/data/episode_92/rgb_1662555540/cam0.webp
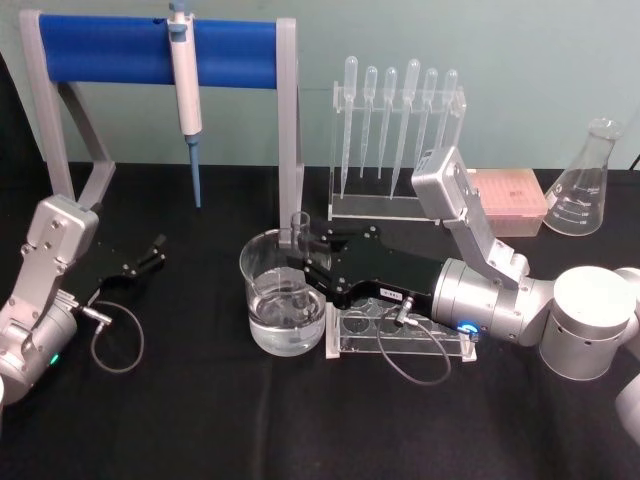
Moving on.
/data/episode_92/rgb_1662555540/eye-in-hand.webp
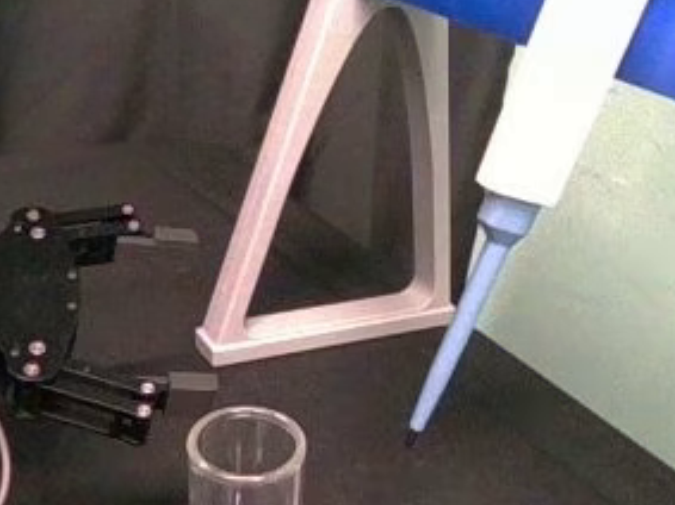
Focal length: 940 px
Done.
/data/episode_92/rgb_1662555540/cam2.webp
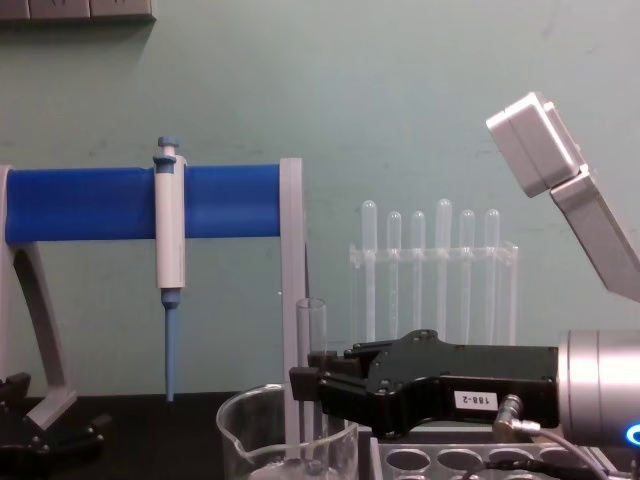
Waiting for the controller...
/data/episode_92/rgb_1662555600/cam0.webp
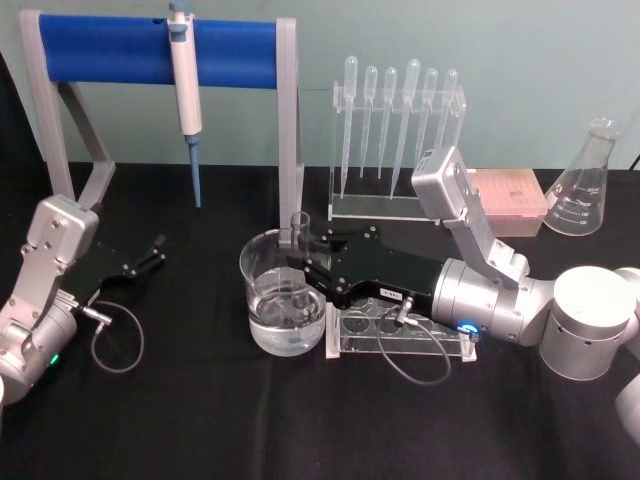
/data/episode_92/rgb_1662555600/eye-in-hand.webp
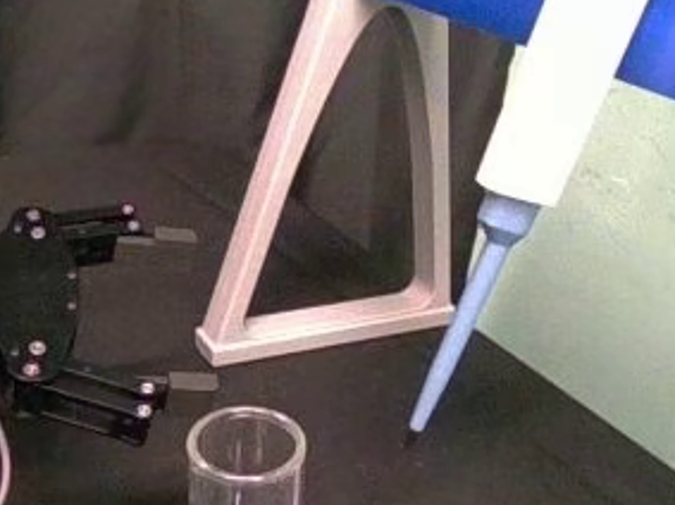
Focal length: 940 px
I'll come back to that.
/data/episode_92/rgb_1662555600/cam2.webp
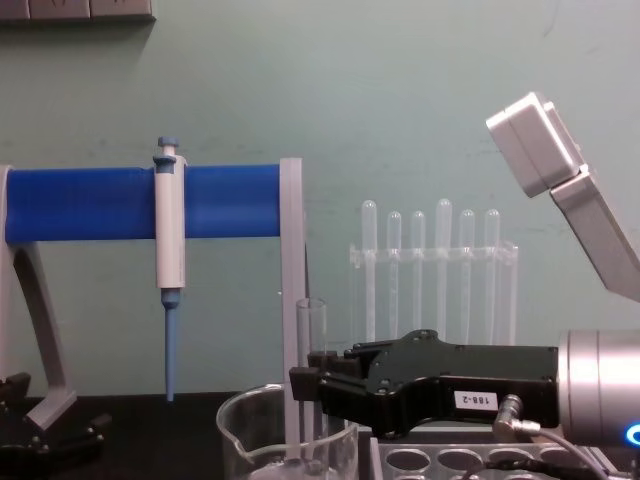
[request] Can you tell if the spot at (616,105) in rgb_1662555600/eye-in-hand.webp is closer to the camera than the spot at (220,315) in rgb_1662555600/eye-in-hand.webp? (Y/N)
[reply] N
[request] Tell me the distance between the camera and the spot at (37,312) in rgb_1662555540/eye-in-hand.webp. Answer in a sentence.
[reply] The depth is 33.4 centimetres.
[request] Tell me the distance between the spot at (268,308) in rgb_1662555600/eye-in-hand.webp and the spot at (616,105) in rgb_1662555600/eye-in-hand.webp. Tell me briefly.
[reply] Roughly 41.4 centimetres.
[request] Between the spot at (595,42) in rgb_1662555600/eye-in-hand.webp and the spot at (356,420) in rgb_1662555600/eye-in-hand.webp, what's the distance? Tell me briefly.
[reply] About 24.6 centimetres.
